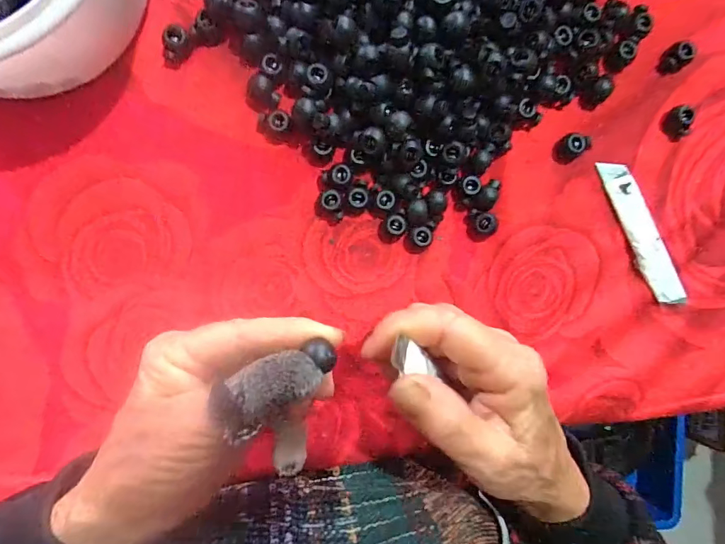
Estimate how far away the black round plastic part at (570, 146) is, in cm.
27.1
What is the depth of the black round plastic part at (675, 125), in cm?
27.6
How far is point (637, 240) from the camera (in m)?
0.28
